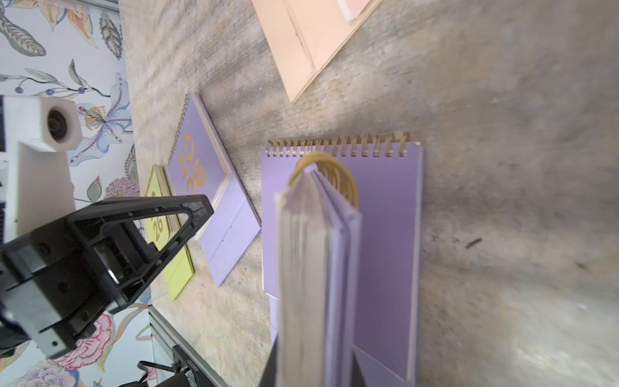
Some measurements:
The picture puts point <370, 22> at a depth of 176 millimetres.
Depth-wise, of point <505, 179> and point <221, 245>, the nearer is point <505, 179>.
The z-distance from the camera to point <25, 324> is 137 millimetres.
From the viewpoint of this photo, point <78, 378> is 616 millimetres away.
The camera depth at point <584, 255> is 118 millimetres.
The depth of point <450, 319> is 159 millimetres.
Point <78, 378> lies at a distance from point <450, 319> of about 850 millimetres.
